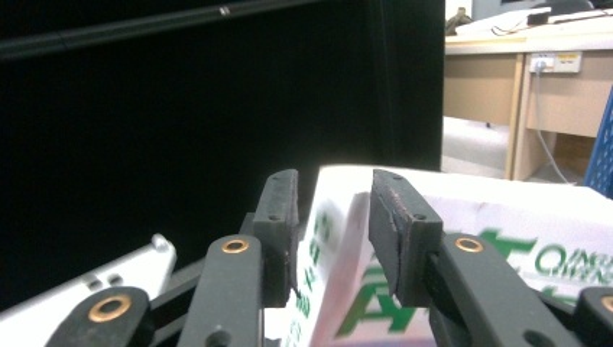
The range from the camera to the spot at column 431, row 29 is 1.30 m.
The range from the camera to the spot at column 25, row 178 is 0.91 m.
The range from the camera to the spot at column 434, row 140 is 1.54 m.
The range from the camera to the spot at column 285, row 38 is 1.23 m.
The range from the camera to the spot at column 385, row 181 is 0.09 m.
